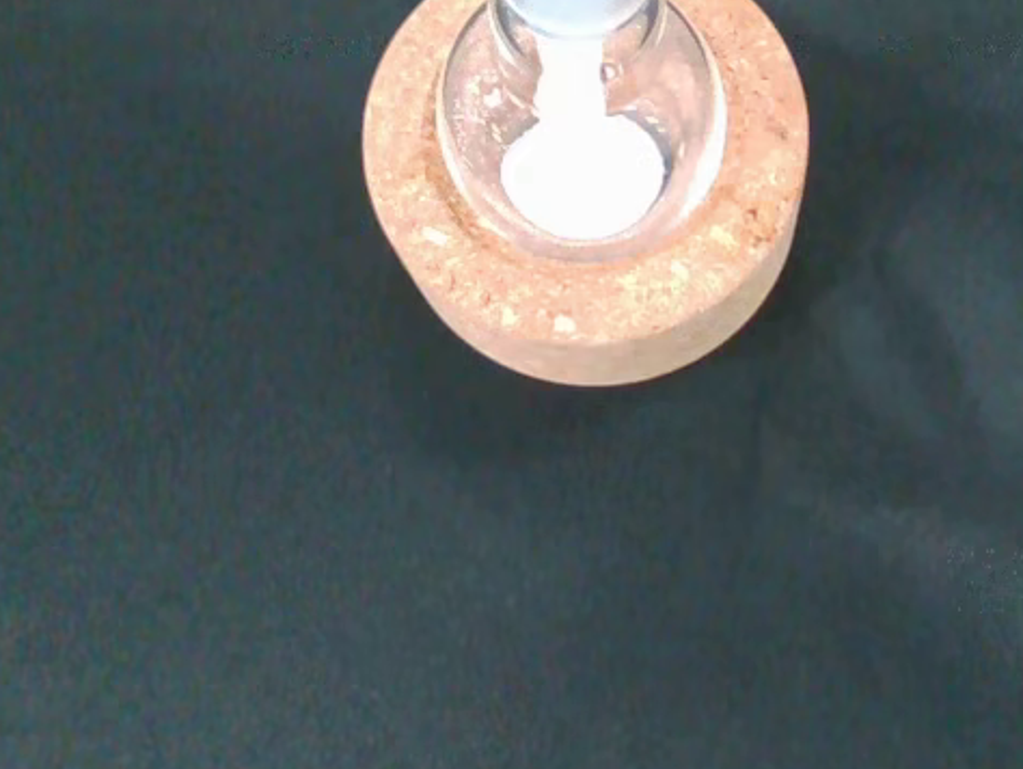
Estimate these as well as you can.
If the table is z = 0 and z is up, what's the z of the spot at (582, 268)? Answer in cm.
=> around 3.0 cm
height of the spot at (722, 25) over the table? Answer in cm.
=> around 3.1 cm
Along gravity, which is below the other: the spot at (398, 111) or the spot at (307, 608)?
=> the spot at (307, 608)
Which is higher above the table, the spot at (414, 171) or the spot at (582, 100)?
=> the spot at (582, 100)
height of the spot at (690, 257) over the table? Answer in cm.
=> around 3.1 cm
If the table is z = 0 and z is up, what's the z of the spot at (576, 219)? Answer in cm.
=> around 2.9 cm
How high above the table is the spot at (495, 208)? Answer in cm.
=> around 3.1 cm
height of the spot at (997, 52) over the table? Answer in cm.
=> around 0.0 cm
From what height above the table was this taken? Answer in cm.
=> around 23.8 cm
